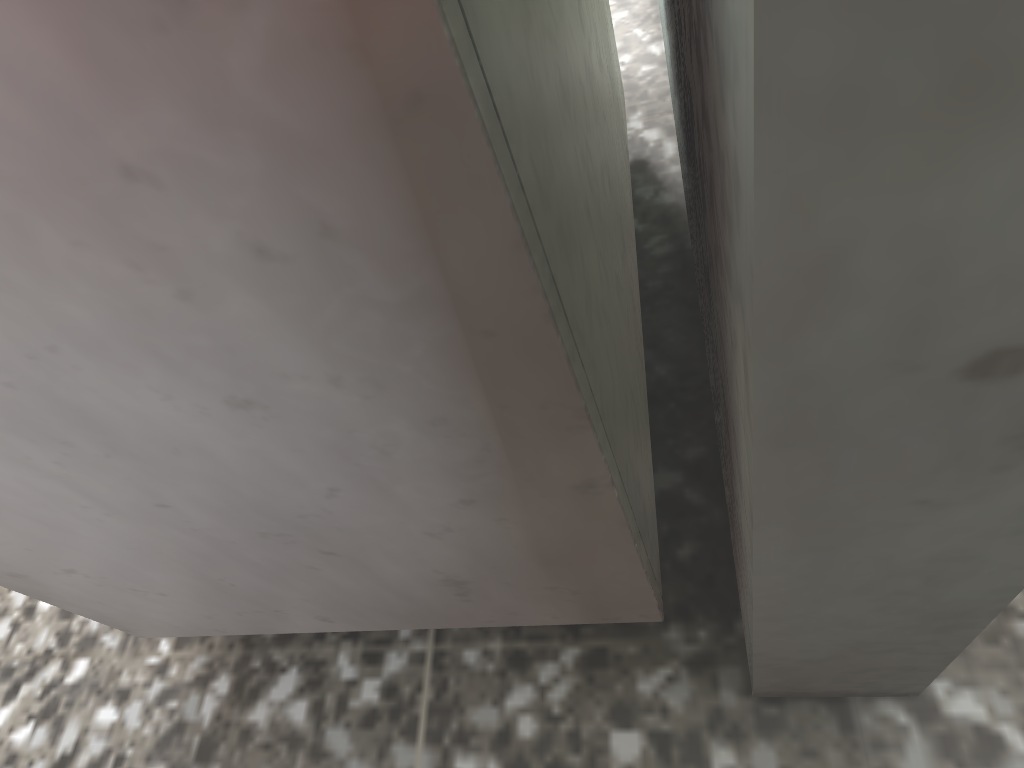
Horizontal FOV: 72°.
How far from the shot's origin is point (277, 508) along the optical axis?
460 mm

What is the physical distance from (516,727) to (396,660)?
0.507 ft

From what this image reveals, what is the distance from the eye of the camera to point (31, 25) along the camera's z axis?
0.625 ft

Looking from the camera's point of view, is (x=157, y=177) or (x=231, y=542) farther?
(x=231, y=542)

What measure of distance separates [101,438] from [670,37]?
66.7cm

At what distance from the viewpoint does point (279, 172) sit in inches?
9.01

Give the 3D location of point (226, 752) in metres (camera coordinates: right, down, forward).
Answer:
(-0.312, 0.402, 0.769)

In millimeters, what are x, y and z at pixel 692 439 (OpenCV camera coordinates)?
(211, 65, 821)

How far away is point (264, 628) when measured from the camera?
2.372ft

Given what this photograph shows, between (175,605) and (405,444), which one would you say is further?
(175,605)

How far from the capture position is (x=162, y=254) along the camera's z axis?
0.864 feet

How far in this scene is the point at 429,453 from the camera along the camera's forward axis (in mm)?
387

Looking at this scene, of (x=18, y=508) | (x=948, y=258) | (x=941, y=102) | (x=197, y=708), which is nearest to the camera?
(x=941, y=102)

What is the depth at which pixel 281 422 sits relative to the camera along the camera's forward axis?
36.5 centimetres

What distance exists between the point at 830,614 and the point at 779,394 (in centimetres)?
26.6

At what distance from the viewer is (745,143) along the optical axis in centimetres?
16.9

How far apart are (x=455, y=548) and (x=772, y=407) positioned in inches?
12.45

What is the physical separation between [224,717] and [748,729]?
1.846 feet

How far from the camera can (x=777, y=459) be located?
0.27 meters

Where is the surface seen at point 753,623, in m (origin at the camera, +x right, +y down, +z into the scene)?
(0.157, 0.156, 0.458)

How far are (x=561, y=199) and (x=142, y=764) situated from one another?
31.89 inches

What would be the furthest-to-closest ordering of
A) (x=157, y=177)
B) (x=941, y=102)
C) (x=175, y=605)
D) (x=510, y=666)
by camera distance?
(x=510, y=666) > (x=175, y=605) > (x=157, y=177) > (x=941, y=102)

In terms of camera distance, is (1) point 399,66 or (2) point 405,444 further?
(2) point 405,444
